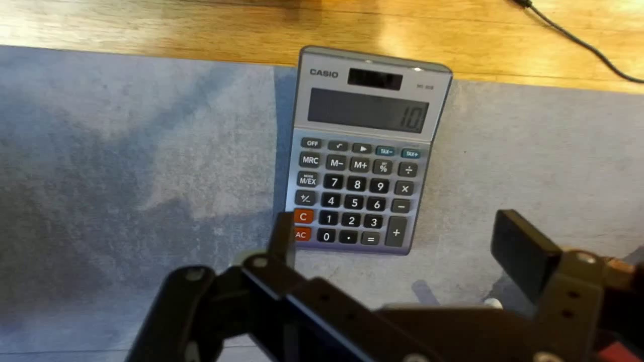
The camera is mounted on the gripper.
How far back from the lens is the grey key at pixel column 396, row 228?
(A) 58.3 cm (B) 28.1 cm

B

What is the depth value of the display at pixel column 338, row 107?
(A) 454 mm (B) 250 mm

B

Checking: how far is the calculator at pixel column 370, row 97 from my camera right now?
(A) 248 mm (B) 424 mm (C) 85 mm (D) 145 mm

A

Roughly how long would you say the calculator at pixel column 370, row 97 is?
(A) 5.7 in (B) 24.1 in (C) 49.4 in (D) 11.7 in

A

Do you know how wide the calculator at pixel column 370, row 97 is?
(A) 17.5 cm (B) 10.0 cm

B

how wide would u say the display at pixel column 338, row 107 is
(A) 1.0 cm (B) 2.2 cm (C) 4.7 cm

B

